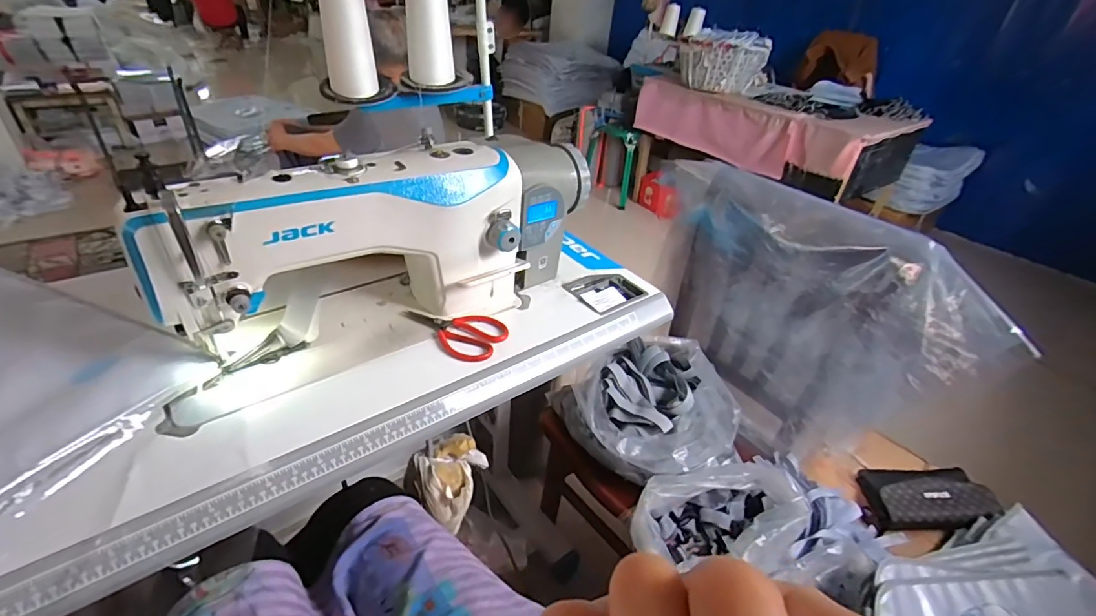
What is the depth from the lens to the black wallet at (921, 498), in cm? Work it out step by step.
Edge pixels: (865, 500), (997, 498)
Actual span across the view ≈ 25.2 cm
Apparent span = sqrt((997 - 865)^2 + (500 - 498)^2) = 132 px
Focal length ≈ 490 px
Distance from the camera = focal length * actual span / apparent span = 490 * 25.2 / 132 = 93.5 cm
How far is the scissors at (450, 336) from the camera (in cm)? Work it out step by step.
Edge pixels: (411, 318), (506, 326)
Actual span across the view ≈ 13.9 cm
Apparent span = sqrt((506 - 411)^2 + (326 - 318)^2) = 95 px
Distance from the camera = focal length * actual span / apparent span = 490 * 13.9 / 95 = 71.7 cm
